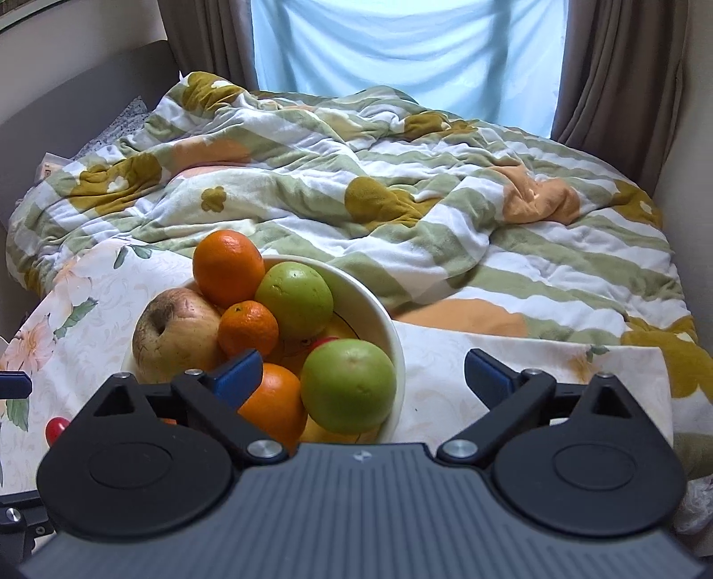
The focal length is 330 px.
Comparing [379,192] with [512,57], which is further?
[512,57]

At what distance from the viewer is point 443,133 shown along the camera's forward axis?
2.791 feet

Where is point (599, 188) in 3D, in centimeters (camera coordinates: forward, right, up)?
(65.1, 59.4, 21.3)

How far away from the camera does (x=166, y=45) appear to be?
108.9cm

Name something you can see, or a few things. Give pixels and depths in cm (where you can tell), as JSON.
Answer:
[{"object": "green apple", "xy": [293, 301], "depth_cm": 21.0}, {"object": "small red fruit", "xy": [56, 428]}, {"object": "cream bowl", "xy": [391, 338], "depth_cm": 20.1}]

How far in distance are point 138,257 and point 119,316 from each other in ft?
0.282

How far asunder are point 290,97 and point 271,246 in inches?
33.28

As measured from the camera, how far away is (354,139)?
847 mm

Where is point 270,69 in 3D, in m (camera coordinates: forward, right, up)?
(1.276, -0.411, 0.936)

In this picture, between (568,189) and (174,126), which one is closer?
(568,189)

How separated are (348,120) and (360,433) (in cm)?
87.7

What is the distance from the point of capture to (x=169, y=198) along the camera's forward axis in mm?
664

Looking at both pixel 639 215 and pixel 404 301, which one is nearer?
pixel 404 301

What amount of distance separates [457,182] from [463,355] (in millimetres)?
536

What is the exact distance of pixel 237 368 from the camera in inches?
4.26

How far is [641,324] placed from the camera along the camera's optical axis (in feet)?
1.328

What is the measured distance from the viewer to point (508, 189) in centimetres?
61.0

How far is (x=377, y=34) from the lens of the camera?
105.9cm
